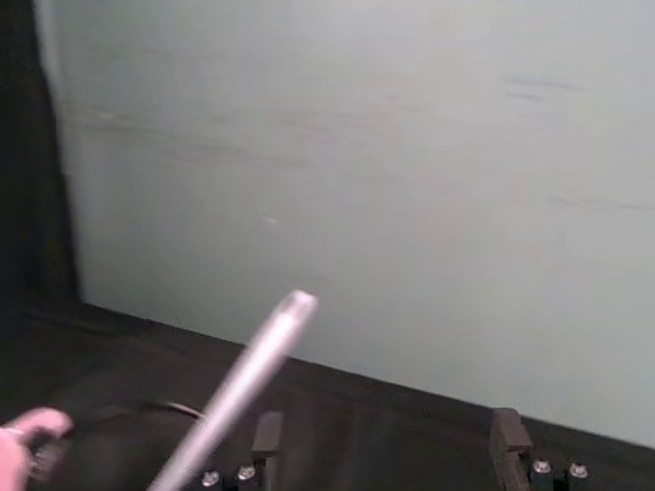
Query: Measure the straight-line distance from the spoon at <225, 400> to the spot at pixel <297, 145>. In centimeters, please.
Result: Measured in 3D, the distance from the spoon at <225, 400> to the spot at pixel <297, 145> is 58.8cm.
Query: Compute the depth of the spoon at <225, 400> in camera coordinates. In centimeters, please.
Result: The estimated depth of the spoon at <225, 400> from the camera is 25.4cm.
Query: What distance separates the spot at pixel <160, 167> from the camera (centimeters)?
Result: Measured from the camera, the spot at pixel <160, 167> is 89.9cm away.
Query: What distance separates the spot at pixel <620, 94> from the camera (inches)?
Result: Looking through the camera, the spot at pixel <620, 94> is about 24.4in away.
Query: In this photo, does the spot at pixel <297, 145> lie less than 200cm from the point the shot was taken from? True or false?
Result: True.
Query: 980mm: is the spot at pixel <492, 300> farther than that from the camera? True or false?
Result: False.
